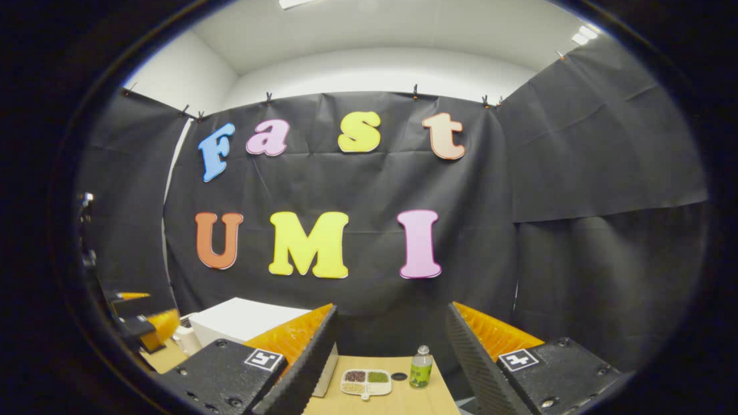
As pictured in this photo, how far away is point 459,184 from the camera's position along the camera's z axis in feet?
2.789

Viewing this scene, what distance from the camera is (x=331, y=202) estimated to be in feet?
2.885

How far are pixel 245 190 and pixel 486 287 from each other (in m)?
1.153

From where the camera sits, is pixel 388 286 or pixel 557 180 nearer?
pixel 557 180

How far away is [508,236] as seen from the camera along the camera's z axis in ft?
2.547

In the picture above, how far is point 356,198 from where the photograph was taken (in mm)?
892

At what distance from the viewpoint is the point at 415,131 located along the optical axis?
951 millimetres

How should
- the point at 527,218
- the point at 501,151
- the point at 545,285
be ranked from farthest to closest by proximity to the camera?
the point at 501,151
the point at 527,218
the point at 545,285

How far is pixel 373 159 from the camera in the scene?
917 mm

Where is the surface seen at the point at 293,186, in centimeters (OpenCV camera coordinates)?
(-32.8, -10.8, 86.8)

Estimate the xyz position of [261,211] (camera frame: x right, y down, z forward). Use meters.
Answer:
(-0.456, 0.010, 0.815)

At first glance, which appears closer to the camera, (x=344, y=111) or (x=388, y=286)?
(x=388, y=286)

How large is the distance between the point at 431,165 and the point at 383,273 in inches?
22.33

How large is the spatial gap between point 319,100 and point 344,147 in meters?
0.382

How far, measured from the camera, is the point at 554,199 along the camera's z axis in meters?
0.550

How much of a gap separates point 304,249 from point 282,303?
0.292 m

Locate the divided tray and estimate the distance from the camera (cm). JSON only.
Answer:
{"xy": [366, 381], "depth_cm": 45.5}

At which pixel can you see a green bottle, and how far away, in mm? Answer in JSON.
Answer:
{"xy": [421, 368], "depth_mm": 403}

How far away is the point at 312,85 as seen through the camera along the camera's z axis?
100.3 centimetres
